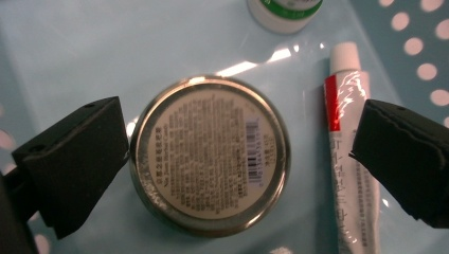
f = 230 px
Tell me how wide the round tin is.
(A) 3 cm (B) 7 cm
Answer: B
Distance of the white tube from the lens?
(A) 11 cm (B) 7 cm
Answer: A
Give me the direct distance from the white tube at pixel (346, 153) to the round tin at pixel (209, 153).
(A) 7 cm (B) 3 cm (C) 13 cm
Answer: A
